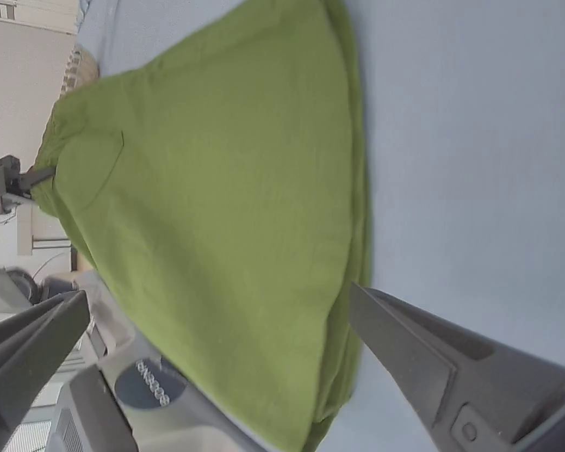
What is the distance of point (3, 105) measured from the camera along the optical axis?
62.98 inches

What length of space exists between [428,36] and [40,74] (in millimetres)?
3018

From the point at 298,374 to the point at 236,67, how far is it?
198mm

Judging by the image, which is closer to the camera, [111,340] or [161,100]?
[161,100]

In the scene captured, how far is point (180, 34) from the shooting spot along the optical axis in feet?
0.79

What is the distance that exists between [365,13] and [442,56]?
1.88 inches

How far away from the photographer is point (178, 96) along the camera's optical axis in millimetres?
218

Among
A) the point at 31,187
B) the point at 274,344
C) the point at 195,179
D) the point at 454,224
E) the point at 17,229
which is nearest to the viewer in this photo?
the point at 454,224

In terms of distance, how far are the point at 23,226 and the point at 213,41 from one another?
3.60 meters

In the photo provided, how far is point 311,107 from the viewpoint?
14.3 cm

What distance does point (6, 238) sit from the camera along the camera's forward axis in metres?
2.25

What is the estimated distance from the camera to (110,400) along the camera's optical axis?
23.8 centimetres

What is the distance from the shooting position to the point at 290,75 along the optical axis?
0.483ft

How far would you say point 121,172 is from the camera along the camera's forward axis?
28.0cm

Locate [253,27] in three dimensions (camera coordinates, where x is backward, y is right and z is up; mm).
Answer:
(-159, -14, 131)

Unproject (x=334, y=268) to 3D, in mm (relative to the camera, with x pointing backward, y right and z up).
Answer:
(-146, 26, -22)

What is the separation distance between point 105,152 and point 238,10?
0.24 metres

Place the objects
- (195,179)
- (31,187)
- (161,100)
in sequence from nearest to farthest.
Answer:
(195,179), (161,100), (31,187)

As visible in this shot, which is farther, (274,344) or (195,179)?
(195,179)

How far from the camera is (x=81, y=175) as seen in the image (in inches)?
11.78

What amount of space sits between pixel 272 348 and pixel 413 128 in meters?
0.15

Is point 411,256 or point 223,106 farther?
point 223,106

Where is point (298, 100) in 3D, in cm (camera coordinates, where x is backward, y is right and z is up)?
(-14.4, 1.1, 6.6)
